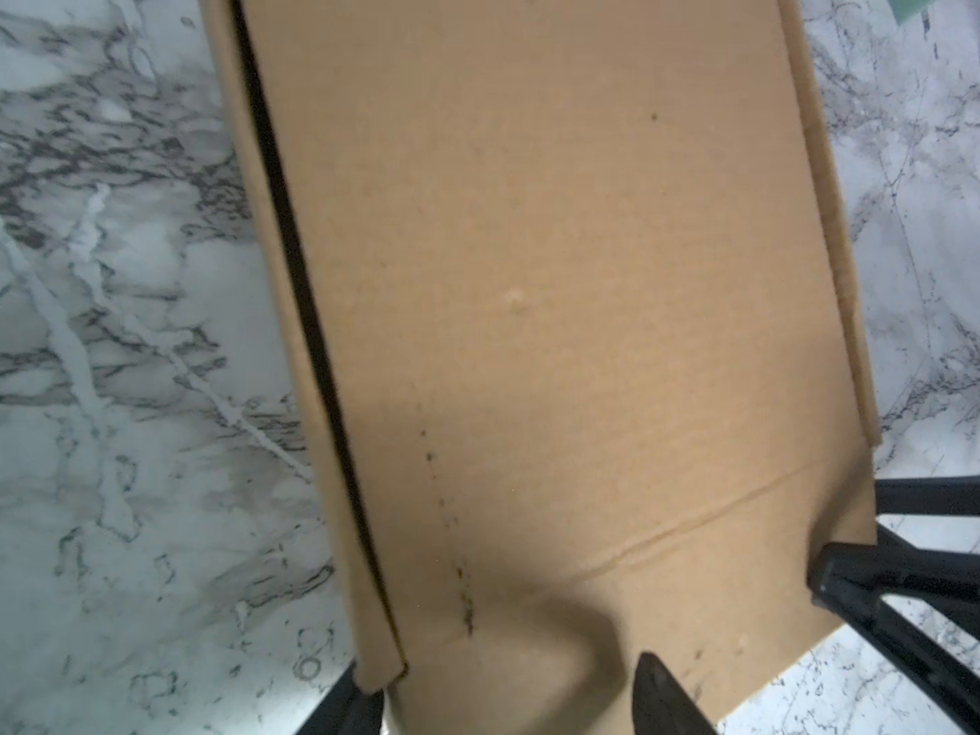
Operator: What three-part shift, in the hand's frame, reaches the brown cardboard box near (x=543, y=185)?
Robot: 0.9 cm right, 8.6 cm up, 4.4 cm forward
